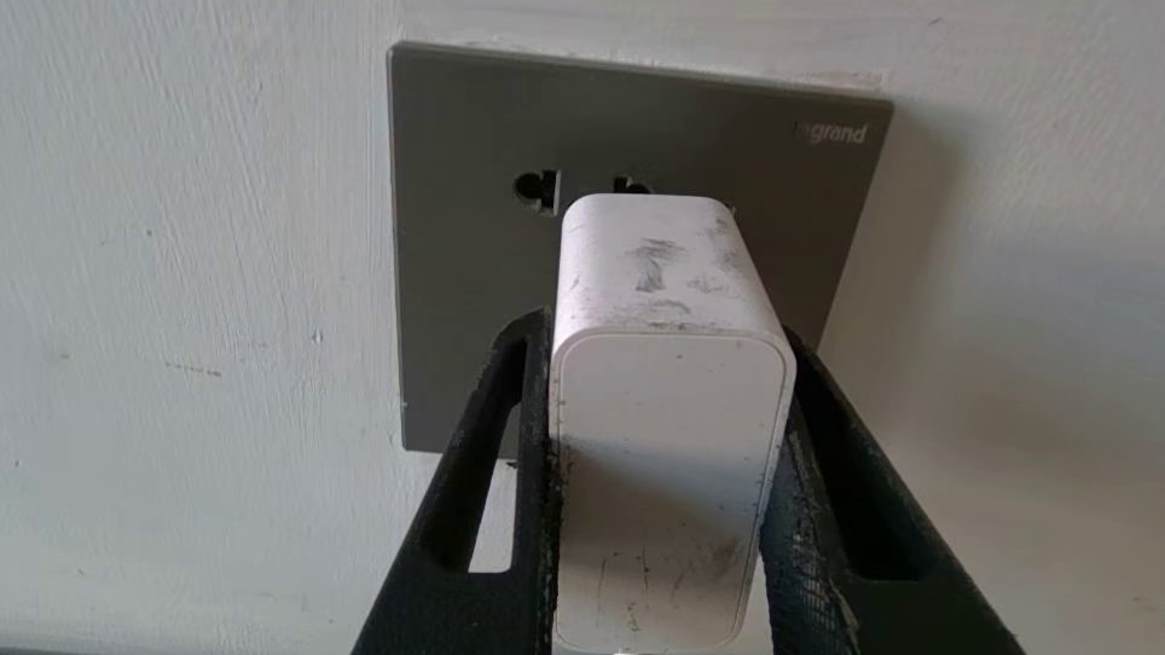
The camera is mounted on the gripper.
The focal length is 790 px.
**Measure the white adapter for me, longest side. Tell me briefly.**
Measured end to end, the white adapter is approximately 69 mm.

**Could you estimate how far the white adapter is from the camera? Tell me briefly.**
The distance from the camera to the white adapter is 90 mm.

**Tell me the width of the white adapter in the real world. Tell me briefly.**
In reality, the white adapter is 28 mm wide.

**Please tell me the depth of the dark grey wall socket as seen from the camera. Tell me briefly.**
The estimated depth of the dark grey wall socket from the camera is 139 mm.

